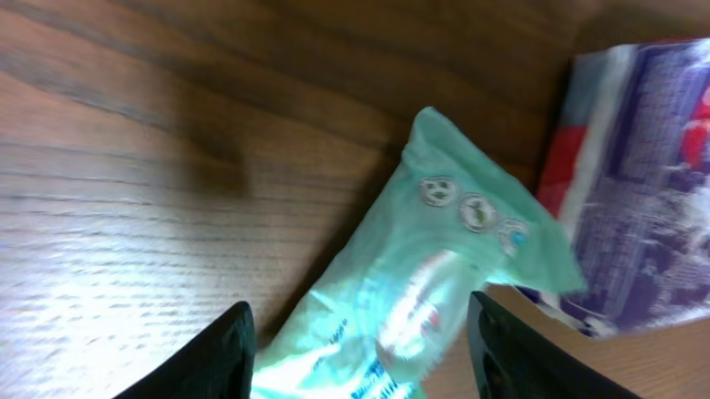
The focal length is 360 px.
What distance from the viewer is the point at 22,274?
0.108 m

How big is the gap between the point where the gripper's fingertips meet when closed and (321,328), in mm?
34

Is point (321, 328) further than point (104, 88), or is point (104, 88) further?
point (321, 328)

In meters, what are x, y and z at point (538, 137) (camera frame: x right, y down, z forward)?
(0.093, -0.030, 0.178)

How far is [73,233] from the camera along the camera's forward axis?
111mm

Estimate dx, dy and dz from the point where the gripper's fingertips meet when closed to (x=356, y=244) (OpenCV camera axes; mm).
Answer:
(2, -17, 41)

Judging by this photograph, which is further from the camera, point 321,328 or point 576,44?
point 576,44

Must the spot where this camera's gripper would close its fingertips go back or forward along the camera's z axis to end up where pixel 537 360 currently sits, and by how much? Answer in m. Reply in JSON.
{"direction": "back", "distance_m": 0.031}

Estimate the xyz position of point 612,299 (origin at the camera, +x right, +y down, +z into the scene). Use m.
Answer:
(0.107, 0.042, 0.147)

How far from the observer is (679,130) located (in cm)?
13.3

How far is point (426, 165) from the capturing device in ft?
0.425

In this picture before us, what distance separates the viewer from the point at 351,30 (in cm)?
13.0

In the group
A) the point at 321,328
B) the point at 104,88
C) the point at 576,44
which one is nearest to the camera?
the point at 104,88

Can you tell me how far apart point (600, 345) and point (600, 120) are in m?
0.180

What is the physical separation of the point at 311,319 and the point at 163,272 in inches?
2.12

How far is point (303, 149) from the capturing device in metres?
0.133

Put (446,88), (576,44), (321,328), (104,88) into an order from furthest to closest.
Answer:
1. (576,44)
2. (446,88)
3. (321,328)
4. (104,88)

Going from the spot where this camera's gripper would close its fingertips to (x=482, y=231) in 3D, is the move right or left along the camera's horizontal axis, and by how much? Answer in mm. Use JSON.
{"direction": "right", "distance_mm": 44}

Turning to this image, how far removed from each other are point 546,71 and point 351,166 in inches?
4.26

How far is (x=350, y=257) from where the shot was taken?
0.434ft

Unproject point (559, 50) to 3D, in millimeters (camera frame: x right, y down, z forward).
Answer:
(99, -71, 170)

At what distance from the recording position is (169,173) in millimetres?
117

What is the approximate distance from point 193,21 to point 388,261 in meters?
0.098

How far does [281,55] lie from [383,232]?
0.230ft

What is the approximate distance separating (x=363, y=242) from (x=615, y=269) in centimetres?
10.5

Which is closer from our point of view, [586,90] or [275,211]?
[275,211]

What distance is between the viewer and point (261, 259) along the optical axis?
0.449 feet
